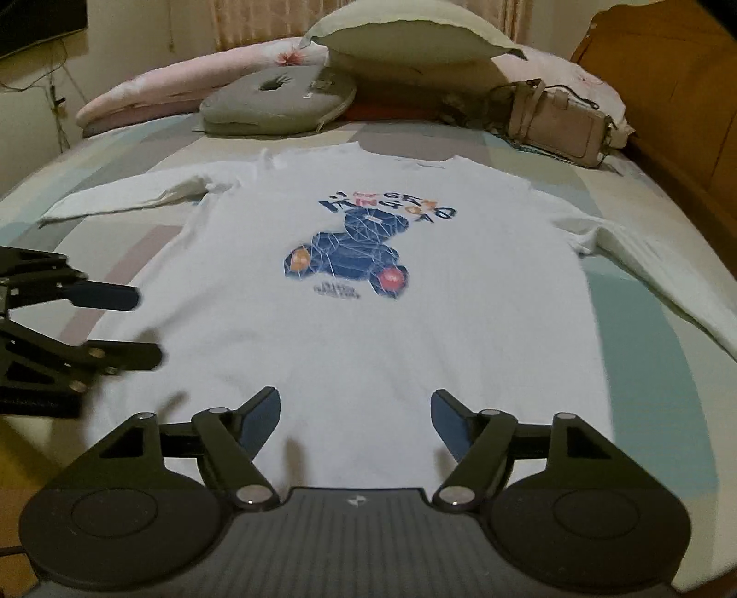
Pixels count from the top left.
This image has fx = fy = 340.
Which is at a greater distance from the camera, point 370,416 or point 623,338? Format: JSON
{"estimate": "point 623,338"}
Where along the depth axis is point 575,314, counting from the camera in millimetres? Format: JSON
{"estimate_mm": 240}
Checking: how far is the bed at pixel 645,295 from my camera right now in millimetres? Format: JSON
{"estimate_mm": 261}
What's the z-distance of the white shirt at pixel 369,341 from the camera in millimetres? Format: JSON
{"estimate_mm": 231}
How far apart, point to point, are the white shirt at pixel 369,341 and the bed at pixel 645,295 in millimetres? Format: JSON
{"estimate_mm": 294}
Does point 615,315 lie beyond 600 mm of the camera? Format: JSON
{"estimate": false}
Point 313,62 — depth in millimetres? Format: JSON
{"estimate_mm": 675}
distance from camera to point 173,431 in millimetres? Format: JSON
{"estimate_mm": 82}
